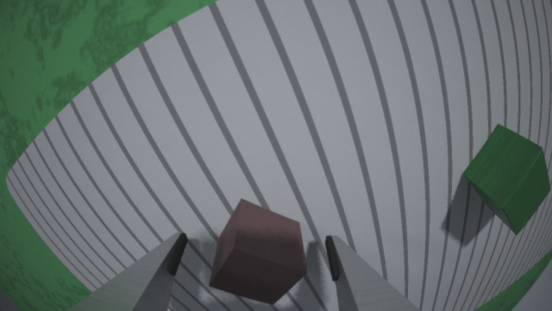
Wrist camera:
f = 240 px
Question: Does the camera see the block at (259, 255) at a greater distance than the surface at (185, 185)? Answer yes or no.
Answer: no

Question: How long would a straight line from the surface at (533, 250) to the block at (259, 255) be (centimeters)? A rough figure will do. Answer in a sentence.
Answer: A string stretched from the surface at (533, 250) to the block at (259, 255) would measure 40 centimeters.

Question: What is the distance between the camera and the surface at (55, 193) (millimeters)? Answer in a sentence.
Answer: Along the camera's viewing axis, the surface at (55, 193) is 118 millimeters out.

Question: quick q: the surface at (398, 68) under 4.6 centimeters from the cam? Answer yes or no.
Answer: no

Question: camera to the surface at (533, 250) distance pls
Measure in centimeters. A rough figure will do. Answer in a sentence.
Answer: From where the picture was taken, the surface at (533, 250) is about 18 centimeters away.

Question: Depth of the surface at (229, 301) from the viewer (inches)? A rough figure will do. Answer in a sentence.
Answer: The surface at (229, 301) appears at a camera distance of 6 inches.

